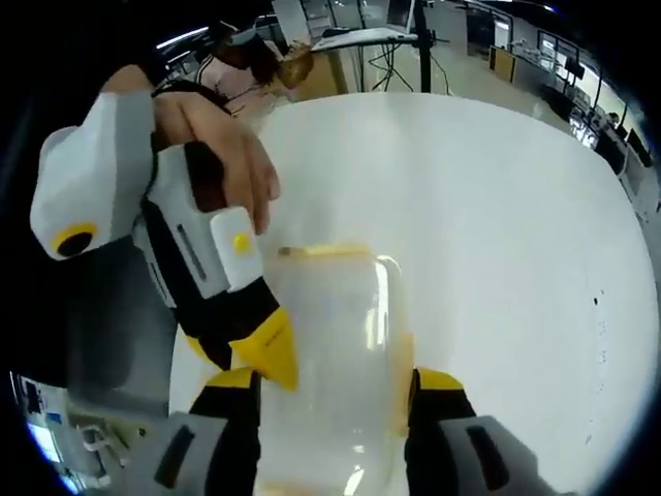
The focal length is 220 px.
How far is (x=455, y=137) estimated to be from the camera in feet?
0.912

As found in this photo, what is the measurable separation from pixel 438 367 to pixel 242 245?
0.184 m

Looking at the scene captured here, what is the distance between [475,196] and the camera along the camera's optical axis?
8.85 inches

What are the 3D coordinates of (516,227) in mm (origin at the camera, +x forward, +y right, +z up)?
(196, 231, 47)

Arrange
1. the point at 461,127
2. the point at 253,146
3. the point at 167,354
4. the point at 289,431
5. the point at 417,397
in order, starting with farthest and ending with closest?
the point at 461,127
the point at 167,354
the point at 289,431
the point at 253,146
the point at 417,397

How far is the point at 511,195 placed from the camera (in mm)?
214

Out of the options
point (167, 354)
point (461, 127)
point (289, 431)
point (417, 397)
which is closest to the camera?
point (417, 397)

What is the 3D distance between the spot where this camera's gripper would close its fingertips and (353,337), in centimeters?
6.6

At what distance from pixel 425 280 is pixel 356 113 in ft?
1.173

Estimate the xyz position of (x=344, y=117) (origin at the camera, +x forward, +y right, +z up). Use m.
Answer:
(0.354, 0.026, 0.290)

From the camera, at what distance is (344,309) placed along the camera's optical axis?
0.205m

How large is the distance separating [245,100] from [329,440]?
113.3 centimetres

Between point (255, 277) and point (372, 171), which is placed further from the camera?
point (372, 171)

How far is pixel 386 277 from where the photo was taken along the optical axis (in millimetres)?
209

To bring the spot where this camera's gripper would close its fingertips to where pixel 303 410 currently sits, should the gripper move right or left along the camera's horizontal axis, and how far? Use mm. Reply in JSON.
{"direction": "left", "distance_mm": 37}

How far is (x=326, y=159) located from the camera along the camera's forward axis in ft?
0.989

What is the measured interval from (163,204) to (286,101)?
106.1 cm

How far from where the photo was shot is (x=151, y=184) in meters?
0.063

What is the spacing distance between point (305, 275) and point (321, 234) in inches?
2.05

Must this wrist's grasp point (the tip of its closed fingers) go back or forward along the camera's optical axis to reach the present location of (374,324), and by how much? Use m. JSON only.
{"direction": "forward", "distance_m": 0.065}

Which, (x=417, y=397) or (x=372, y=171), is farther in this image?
(x=372, y=171)

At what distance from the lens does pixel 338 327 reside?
0.653 ft

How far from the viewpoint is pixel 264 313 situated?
0.302 ft

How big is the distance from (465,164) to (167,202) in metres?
0.341

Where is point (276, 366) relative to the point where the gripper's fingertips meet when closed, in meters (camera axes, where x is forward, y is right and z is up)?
(-0.034, -0.037, 0.008)

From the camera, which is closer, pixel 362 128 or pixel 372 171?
pixel 372 171

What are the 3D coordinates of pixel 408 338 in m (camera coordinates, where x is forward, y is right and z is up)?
(0.180, 0.070, -0.065)
